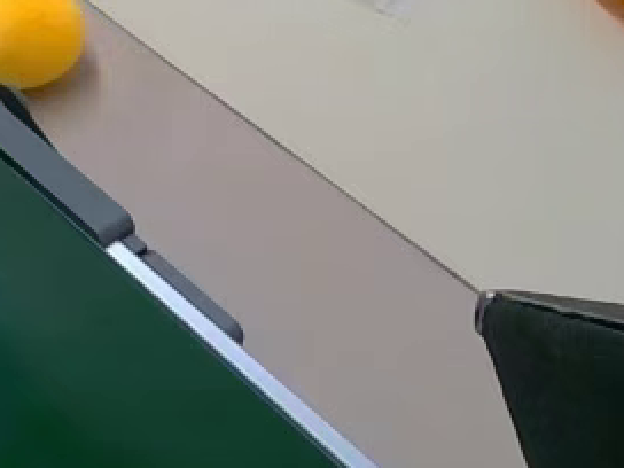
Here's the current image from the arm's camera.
<question>How far into the scene is the spot at pixel x=150, y=255, counting from the camera in millimetres?</question>
<answer>about 265 mm</answer>
<question>Can you tell how far the spot at pixel x=613, y=189 is from the camera in millimetres?</question>
<answer>about 424 mm</answer>
<question>Range to the spot at pixel x=212, y=414 in millimetres?</question>
<answer>about 233 mm</answer>
<question>Depth to the spot at pixel x=19, y=125, please. Give it in millimetres.</question>
<answer>about 283 mm</answer>
<question>How far into the scene is the spot at pixel x=294, y=99, counting from the camera in millimetres?</question>
<answer>about 429 mm</answer>
<question>How far is the spot at pixel x=230, y=303 from me, looking through this camera in millimetres?</question>
<answer>about 344 mm</answer>
<question>What's the distance to the spot at pixel x=67, y=147 from the camera position in millimetres?</question>
<answer>about 382 mm</answer>
